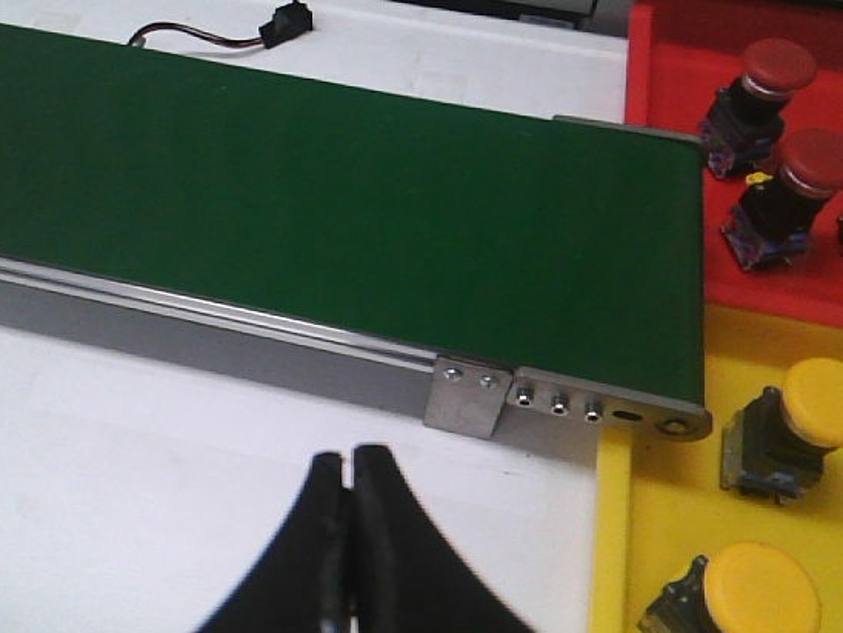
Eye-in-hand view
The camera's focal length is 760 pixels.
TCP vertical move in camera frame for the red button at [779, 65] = up
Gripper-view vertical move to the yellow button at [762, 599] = down
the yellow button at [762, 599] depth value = 26.0 cm
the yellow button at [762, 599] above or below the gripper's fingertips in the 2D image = below
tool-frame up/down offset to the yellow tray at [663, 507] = down: 14.2 cm
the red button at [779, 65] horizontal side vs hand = right
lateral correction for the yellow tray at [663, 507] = right
